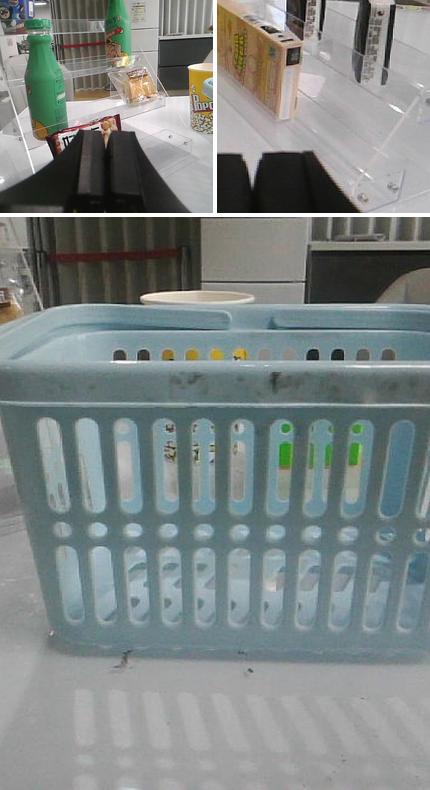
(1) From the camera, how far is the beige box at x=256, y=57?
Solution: 502 millimetres.
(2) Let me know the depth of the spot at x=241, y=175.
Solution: 105 millimetres.
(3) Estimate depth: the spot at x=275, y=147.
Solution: 471 millimetres.
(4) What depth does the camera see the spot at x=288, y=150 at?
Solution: 482 millimetres.
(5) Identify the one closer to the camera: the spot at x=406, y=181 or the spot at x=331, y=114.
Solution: The spot at x=406, y=181.
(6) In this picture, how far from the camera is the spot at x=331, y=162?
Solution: 462 millimetres.
